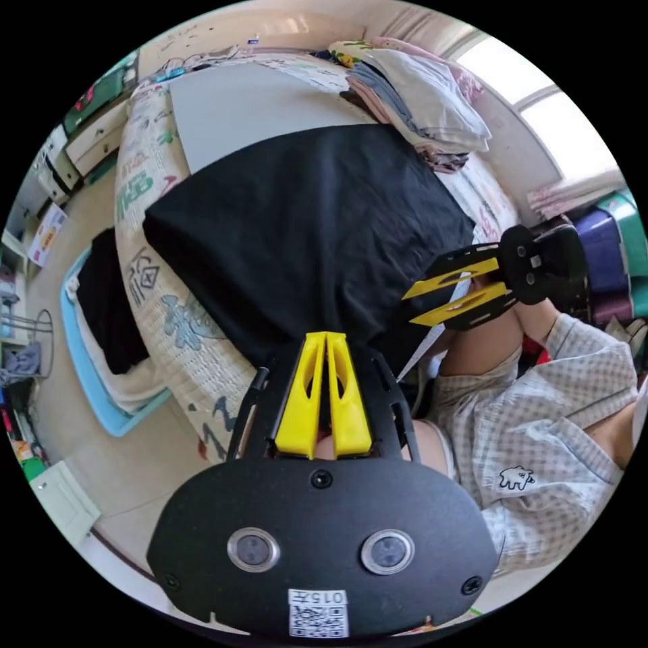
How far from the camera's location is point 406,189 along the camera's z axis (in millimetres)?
294

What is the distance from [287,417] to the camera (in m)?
0.070

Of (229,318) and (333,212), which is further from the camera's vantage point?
(333,212)

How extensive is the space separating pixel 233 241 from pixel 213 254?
2.7 cm

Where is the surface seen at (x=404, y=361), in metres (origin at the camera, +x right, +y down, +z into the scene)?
(0.114, 0.046, 0.258)

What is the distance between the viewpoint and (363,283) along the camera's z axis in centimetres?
23.6

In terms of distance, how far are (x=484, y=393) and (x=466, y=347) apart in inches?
5.59

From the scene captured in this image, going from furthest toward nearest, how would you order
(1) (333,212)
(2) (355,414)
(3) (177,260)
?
(1) (333,212) > (3) (177,260) > (2) (355,414)

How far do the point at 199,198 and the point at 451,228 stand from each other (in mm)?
466

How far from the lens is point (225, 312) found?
0.600 feet

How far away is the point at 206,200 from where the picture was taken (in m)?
0.183

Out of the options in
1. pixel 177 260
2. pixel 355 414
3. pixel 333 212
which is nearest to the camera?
pixel 355 414

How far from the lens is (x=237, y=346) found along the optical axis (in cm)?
18.7

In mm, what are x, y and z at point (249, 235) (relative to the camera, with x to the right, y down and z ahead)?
(-87, -107, 190)

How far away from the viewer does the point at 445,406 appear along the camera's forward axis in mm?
426

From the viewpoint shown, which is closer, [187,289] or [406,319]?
[187,289]

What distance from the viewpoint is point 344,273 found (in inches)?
9.01

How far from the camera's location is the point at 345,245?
23.5 cm

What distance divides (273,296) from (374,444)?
16.8cm

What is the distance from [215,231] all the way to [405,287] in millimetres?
259

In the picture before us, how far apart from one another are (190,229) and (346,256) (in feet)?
0.656

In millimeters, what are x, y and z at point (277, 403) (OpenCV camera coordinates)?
(-20, 31, 74)

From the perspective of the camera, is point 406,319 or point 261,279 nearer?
point 261,279
